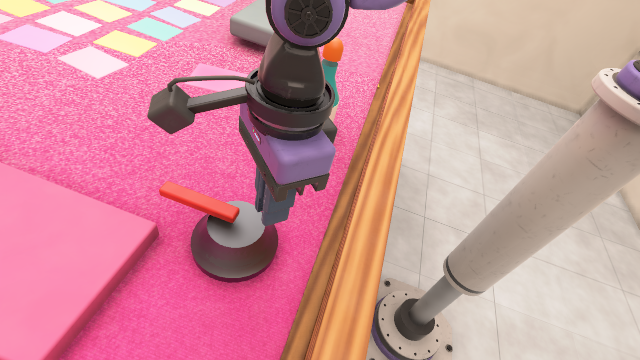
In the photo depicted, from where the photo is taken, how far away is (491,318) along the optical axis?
1275mm

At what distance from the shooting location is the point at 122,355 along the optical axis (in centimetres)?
31.7

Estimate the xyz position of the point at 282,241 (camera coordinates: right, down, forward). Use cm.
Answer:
(-5.1, 8.3, 44.0)

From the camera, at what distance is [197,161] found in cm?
50.5

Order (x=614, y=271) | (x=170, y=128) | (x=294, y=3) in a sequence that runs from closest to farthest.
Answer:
(x=294, y=3)
(x=170, y=128)
(x=614, y=271)

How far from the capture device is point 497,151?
2089 mm

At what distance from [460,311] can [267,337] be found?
114.5 centimetres

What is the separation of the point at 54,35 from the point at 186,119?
2.134ft

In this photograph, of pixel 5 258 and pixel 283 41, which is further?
pixel 5 258

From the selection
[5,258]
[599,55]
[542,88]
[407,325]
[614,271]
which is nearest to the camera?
[5,258]

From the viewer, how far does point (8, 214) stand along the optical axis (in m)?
0.363

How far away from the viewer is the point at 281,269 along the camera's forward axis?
1.354 feet

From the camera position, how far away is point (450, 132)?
6.975 feet

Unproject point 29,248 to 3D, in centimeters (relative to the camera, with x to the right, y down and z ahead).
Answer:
(-30.5, 7.2, 34.3)

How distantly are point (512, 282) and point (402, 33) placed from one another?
1135 millimetres

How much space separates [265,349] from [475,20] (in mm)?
2849

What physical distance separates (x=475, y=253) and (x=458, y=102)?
1983 millimetres

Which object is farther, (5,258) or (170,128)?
(5,258)

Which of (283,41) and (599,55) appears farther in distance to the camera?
(599,55)

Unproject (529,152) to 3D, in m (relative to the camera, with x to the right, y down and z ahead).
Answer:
(1.386, -0.182, 2.161)

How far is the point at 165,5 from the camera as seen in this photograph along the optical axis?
0.840 m

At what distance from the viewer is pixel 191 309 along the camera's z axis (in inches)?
14.12

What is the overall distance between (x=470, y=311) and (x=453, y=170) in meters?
0.832
